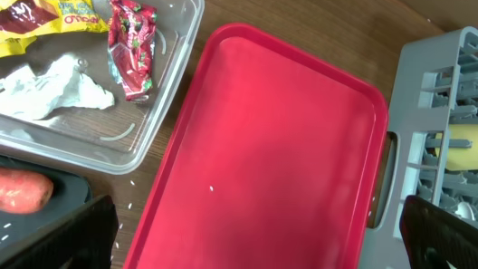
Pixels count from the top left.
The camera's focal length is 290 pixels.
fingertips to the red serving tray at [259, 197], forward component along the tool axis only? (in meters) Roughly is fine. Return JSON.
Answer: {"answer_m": 0.22}
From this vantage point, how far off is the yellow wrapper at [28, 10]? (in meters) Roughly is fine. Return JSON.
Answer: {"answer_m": 0.27}
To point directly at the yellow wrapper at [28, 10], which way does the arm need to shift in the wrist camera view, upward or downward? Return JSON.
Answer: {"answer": "up"}
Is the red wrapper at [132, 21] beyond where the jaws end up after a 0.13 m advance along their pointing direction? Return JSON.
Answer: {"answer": true}
